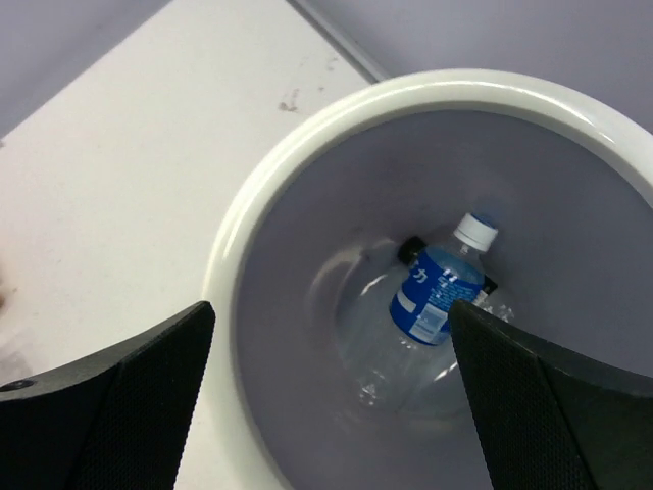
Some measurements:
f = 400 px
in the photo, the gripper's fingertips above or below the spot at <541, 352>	above
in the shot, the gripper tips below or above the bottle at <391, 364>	above
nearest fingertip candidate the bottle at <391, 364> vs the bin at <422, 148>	the bin
